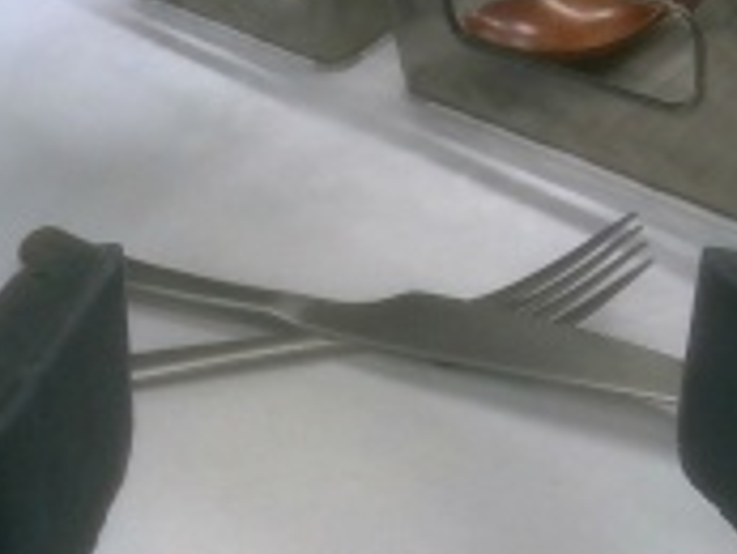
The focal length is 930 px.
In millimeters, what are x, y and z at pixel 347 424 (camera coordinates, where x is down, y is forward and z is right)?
(36, 231, -6)

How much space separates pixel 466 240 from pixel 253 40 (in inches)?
6.25

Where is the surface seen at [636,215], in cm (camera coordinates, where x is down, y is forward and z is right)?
(-1.7, 26.2, 7.4)

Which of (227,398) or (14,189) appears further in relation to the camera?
(14,189)

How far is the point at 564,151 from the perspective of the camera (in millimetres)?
283

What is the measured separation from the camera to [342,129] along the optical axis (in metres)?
0.320

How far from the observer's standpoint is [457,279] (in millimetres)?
259

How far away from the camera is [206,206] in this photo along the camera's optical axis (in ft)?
1.000

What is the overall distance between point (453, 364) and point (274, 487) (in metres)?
0.054

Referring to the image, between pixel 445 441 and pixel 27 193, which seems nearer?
pixel 445 441

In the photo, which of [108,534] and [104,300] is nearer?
[104,300]

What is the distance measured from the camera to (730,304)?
0.311ft

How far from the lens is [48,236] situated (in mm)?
307

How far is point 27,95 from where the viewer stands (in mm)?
382

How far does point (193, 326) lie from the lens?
26.5 cm

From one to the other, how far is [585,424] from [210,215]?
0.465ft

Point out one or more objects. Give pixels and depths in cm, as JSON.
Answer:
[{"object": "silver metal fork", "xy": [530, 283], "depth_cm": 24.7}, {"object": "silver metal table knife", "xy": [423, 326], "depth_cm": 23.3}]
